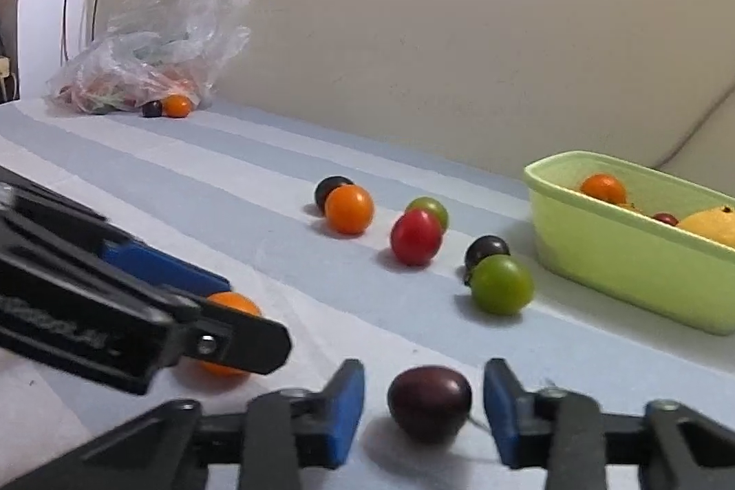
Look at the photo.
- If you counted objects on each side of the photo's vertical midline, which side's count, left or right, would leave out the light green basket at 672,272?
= left
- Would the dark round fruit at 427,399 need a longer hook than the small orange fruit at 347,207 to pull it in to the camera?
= no
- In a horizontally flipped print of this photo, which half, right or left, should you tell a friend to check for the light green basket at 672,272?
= left
